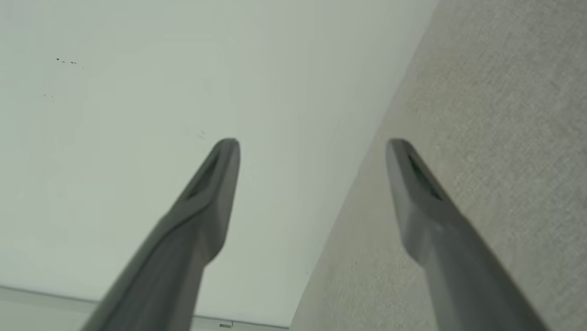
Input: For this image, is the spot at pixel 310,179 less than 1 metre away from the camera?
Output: Yes.
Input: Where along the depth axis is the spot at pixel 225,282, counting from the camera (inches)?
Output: 41.2 inches.
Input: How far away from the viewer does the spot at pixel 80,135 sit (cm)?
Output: 75.1 centimetres.
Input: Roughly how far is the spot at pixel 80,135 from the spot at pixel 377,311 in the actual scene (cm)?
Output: 67.8 centimetres.
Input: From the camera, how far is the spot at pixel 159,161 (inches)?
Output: 30.8 inches.
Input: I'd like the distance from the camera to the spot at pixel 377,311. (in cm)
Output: 34.3 centimetres.
